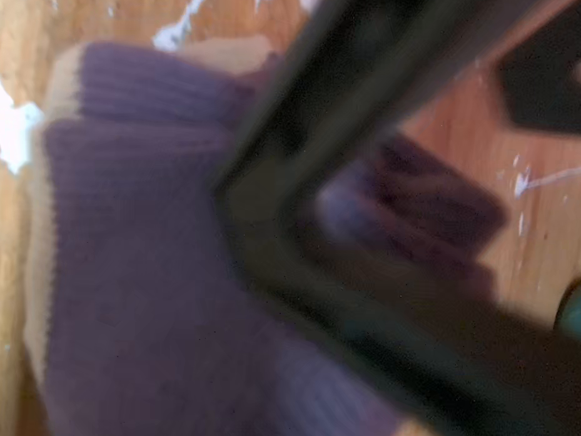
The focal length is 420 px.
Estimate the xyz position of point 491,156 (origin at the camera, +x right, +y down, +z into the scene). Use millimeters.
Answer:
(83, -28, 220)

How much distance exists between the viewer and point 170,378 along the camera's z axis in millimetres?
64

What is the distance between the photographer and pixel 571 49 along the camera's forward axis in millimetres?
100

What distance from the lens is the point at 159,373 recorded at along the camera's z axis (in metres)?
0.064

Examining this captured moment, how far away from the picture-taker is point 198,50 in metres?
0.098

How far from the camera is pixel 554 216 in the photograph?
11.32 inches

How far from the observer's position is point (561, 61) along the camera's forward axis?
4.00 inches

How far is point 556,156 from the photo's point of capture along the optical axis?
10.72 inches

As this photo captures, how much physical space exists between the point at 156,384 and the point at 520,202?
0.755 feet

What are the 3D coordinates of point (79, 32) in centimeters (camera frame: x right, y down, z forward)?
(-4.3, -3.6, 7.7)

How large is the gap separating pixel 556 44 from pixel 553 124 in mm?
15

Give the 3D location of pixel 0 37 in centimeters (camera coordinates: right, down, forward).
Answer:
(-5.5, -3.2, 6.6)

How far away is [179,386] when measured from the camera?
0.064 meters

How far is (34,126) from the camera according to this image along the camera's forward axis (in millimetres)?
74
